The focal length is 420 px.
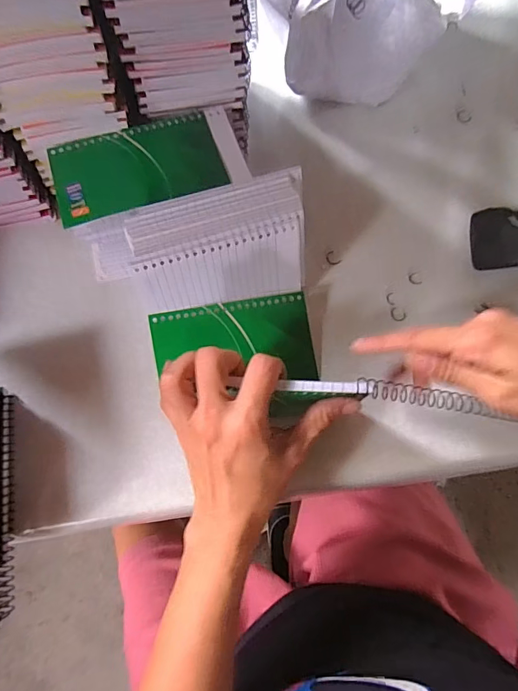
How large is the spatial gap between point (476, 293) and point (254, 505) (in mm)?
275

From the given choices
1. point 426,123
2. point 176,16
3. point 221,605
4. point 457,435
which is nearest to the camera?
point 221,605

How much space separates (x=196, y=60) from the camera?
320 millimetres

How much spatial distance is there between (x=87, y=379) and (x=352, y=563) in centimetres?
32.0

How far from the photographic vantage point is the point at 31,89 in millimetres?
300

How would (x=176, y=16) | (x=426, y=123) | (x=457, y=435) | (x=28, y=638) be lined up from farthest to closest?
1. (x=28, y=638)
2. (x=426, y=123)
3. (x=457, y=435)
4. (x=176, y=16)

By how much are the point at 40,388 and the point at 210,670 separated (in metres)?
0.24

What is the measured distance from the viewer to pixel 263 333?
0.35 m

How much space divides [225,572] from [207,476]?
58mm

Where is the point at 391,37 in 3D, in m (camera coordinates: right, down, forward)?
(0.111, -0.258, 0.361)

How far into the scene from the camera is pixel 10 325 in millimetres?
366

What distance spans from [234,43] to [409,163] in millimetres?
208

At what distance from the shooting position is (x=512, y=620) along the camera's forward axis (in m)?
0.41

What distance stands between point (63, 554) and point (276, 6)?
3.739ft

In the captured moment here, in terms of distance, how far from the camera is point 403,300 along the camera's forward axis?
0.38 m

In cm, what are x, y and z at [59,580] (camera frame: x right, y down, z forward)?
(-47.7, 56.3, 99.0)

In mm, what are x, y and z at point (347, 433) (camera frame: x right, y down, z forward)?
(71, 71, 342)

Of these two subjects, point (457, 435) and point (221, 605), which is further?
point (457, 435)

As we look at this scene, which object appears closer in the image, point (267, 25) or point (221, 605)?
point (221, 605)

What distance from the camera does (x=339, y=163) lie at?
1.405 feet

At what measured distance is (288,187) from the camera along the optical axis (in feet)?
1.08

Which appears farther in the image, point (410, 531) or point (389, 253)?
point (410, 531)

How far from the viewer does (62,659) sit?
0.94 m
